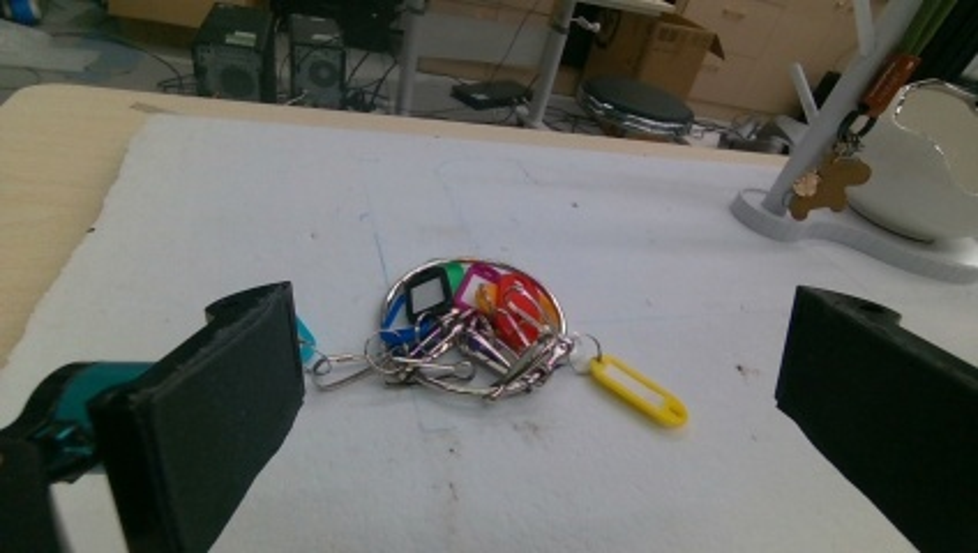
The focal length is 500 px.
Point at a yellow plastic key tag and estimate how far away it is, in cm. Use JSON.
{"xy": [633, 385], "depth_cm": 22.8}
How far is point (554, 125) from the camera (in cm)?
225.4
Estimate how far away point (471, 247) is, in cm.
28.7
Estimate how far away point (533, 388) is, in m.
0.214
